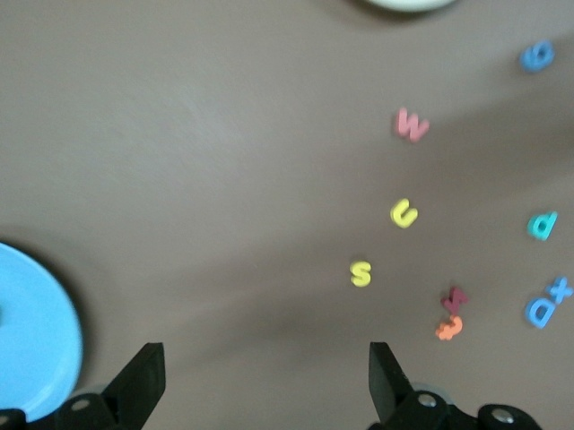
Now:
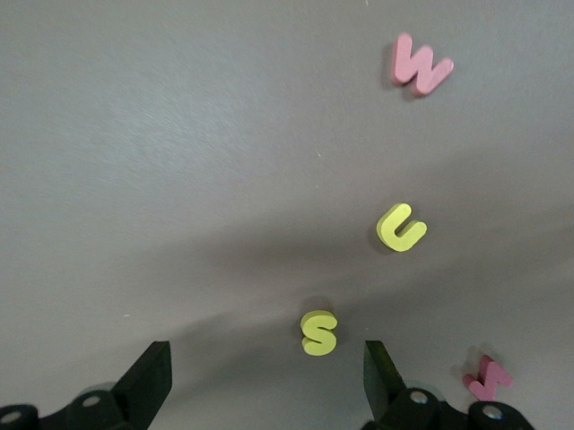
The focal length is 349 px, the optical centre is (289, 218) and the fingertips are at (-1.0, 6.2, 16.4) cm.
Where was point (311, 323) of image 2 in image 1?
[356, 267]
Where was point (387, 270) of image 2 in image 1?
[397, 239]
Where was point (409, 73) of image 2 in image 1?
[406, 130]
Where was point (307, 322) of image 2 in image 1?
[354, 266]
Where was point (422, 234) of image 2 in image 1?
[416, 216]
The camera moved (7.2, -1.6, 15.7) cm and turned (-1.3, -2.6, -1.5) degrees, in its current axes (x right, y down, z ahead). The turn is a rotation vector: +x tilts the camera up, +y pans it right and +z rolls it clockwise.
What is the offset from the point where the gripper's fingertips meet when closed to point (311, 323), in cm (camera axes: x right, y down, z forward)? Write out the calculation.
Same point in image 1: (356, 267)
Lens distortion: small
Without the rotation = (356, 267) rotated by (1.3, 2.6, 1.5) degrees = (371, 261)
Disparity in y = 261 - 323 = -62 px
Pixels from centre = 261 - 218 = 43 px
Depth = (focal length * move down - pixels from centre * move ahead) / disparity = (349 * (-1.6) - 43 * 15.7) / (-62) = (-558.4 - 675.1) / (-62) = -1233.5 / (-62) = 19.9 cm
Right of the camera = (x - centre x) * depth / focal length = (311 - 289) * 19.9 / 349 = 1.3 cm
Down from the camera = (y - centre y) * depth / focal length = (323 - 218) * 19.9 / 349 = 6.0 cm
From the fingertips = (right, down, depth) - fingertips = (1.3, 6.0, 19.9) - (-1.0, 6.2, 16.4) = (2.3, -0.2, 3.5) cm
If I closed now, would that point be between the fingertips? no
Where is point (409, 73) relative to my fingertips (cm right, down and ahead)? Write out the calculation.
Same point in image 1: (406, 130)
Lens distortion: small
Without the rotation = (406, 130) rotated by (1.3, 2.6, 1.5) degrees = (427, 123)
Disparity in y = 123 - 73 = 50 px
Pixels from centre = 123 - 218 = -95 px
Depth = (focal length * move down - pixels from centre * move ahead) / disparity = (349 * (-1.6) - (-95) * 15.7) / 50 = (-558.4 - (-1491.5)) / 50 = 933.1 / 50 = 18.7 cm
Right of the camera ≈ 6.4 cm
Down from the camera ≈ -7.9 cm
From the fingertips = (right, down, depth) - fingertips = (6.4, -7.9, 18.7) - (-1.0, 6.2, 16.4) = (7.4, -14.1, 2.3) cm
If I closed now, would that point be between the fingertips? no
